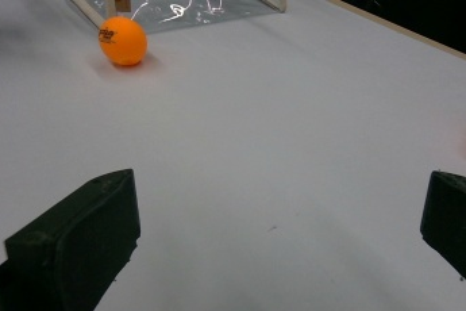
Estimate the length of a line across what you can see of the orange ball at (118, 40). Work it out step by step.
Physical span ~ 3.8 cm
Opposite edges: (99, 40), (146, 40)
Span in pixels = 146 - 99 = 47 px
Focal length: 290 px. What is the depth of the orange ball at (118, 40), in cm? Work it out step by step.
Distance = focal length * physical span / span in pixels = 290 * 3.8 / 47 = 23.4 cm
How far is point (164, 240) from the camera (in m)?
0.158
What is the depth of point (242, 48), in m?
0.328
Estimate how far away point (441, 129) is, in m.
0.261
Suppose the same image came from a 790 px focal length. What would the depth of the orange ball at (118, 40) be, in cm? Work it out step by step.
Distance = focal length * physical span / span in pixels = 790 * 3.8 / 47 = 63.9 cm
